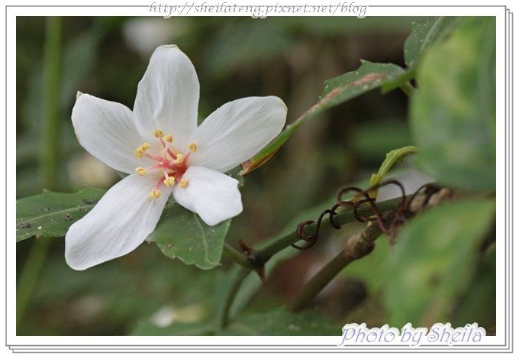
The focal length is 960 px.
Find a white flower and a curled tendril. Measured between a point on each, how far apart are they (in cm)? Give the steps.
White flower: at (164, 156), depth ≈ 22.0 cm
Curled tendril: at (361, 204), depth ≈ 20.7 cm
Offset in the image plane ≈ 4.5 cm
Depth offset = 22.0 − 20.7 = 1.3 cm
Straight-line distance = √(offset in the image plane² + depth offset²) = √(4.5² + 1.3²) = 4.7 cm
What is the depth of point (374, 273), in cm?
32.3
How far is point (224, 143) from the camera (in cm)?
21.4
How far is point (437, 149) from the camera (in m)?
0.157
